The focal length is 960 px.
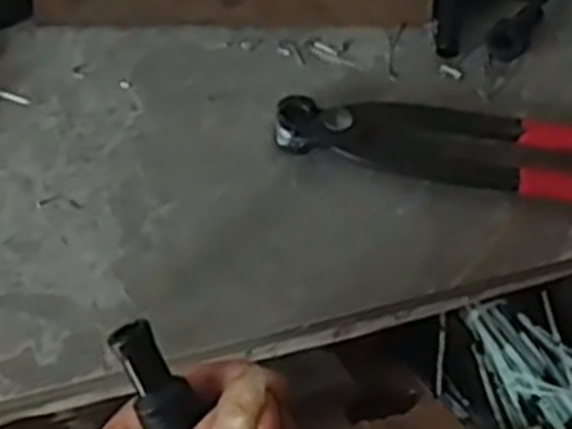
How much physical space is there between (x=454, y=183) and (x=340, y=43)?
0.290 feet

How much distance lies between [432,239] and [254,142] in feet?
0.273

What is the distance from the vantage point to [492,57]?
0.441 meters

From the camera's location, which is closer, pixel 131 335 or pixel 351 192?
pixel 131 335

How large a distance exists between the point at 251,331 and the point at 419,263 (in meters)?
0.073

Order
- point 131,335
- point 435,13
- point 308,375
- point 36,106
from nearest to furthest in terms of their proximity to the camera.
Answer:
point 131,335
point 36,106
point 435,13
point 308,375

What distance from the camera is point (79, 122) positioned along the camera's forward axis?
1.324 feet

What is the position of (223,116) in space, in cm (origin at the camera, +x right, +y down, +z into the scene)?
(-2.7, -4.2, 40.9)

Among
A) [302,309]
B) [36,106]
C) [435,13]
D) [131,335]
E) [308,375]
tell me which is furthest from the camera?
[308,375]

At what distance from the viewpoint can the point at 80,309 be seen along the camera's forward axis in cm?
35.6

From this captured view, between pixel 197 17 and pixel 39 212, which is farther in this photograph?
pixel 197 17

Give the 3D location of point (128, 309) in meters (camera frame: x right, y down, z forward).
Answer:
(-0.059, 0.036, 0.358)

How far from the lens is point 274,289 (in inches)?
14.58

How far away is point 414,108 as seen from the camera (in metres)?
0.409

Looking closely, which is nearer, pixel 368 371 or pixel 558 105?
pixel 558 105

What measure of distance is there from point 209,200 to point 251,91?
59mm

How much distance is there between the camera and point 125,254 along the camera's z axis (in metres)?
0.370

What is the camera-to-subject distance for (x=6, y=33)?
1.401ft

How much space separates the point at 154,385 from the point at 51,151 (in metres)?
0.149

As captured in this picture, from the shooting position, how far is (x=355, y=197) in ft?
1.292

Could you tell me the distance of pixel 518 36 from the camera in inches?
16.94

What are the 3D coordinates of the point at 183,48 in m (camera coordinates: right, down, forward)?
(-0.046, -0.075, 0.429)
